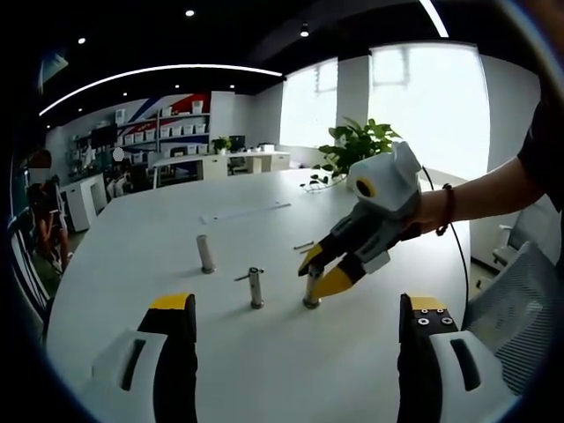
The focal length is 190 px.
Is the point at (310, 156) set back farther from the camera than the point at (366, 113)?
Yes.
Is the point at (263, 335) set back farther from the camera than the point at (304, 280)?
No.
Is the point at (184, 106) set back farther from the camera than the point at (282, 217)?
Yes.
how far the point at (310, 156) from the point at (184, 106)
About 13.2 ft.
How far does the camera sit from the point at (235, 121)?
About 16.3 ft.
